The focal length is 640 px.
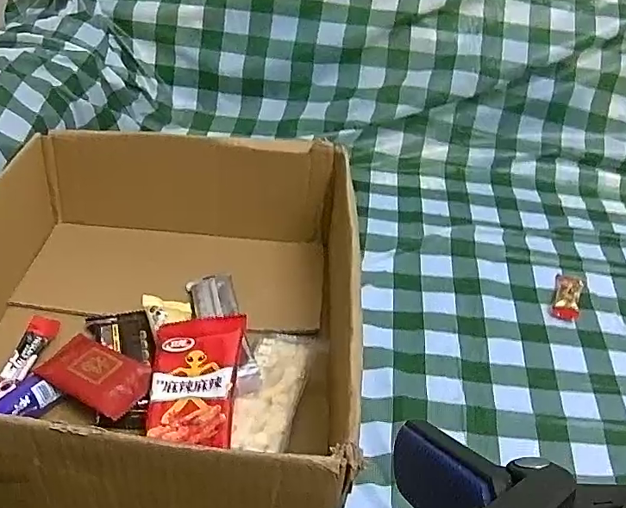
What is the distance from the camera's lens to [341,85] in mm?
794

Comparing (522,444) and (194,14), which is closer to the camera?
(522,444)

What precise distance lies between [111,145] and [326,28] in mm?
349

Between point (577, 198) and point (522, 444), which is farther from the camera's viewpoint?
point (577, 198)

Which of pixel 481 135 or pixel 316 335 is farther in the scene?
pixel 481 135

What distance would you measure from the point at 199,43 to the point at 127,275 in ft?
1.255

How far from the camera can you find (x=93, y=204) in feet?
1.936

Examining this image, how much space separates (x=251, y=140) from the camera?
0.555m

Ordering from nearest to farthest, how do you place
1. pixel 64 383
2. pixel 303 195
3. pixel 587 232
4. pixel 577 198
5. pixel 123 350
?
pixel 64 383 < pixel 123 350 < pixel 303 195 < pixel 587 232 < pixel 577 198

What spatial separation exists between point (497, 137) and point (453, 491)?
2.428 feet

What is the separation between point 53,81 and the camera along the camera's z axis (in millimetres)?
652

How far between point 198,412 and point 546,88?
0.616 metres

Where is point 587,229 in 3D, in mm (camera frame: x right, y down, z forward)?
(322, -29, 705)

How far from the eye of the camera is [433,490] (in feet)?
0.383

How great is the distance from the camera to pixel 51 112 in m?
0.626

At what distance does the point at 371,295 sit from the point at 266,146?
0.550ft

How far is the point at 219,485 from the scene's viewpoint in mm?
288

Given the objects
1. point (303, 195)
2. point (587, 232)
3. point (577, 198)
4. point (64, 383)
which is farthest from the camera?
point (577, 198)

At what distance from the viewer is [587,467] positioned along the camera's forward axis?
43.4 centimetres

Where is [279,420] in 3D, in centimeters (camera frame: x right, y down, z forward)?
(-1.9, 10.3, 39.0)

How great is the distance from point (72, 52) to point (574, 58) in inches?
24.44

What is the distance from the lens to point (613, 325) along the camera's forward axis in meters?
0.573

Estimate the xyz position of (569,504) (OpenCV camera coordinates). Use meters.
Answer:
(0.040, 0.036, 0.087)
